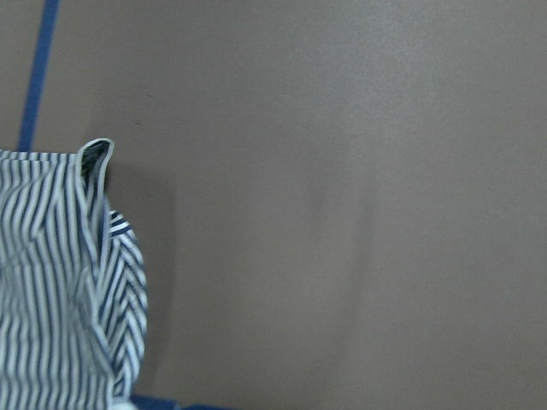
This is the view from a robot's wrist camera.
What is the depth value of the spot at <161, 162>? 272 millimetres
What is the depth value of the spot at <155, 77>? 276 millimetres
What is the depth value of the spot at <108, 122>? 273 millimetres
